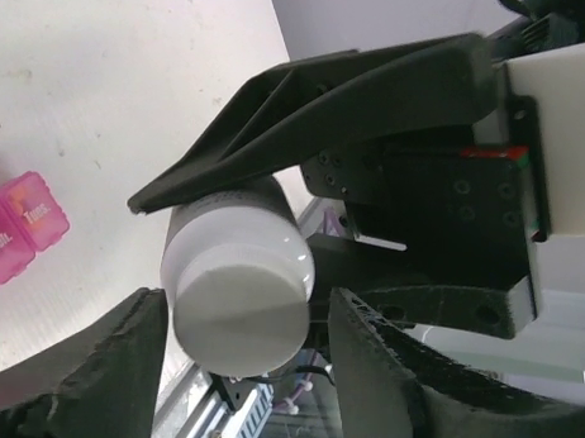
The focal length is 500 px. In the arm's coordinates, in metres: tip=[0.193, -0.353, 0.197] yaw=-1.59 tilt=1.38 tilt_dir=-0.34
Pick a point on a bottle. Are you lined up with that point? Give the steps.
Bottle: pixel (238, 275)
Going straight down, the gripper lands at: (246, 296)
Offset right in the image ≈ -0.015 m
Offset up in the image ≈ 0.002 m
Image right, in the arm's axes = (cos(yaw), sin(yaw)) = (cos(-1.59), sin(-1.59)) = (-0.019, -1.000)
Image up, in the arm's axes = (-sin(yaw), cos(yaw)) = (1.000, -0.019)
Move = offset right × image right + offset up × image up = -0.015 × (-0.019, -1.000) + 0.002 × (1.000, -0.019) = (0.002, 0.015) m
Goal = tip + move = (0.193, -0.353) + (0.002, 0.015) = (0.195, -0.338) m
Length of the move = √(0.002² + 0.015²) = 0.015 m
Lined up (within 0.02 m)? 0.015 < 0.02, so yes
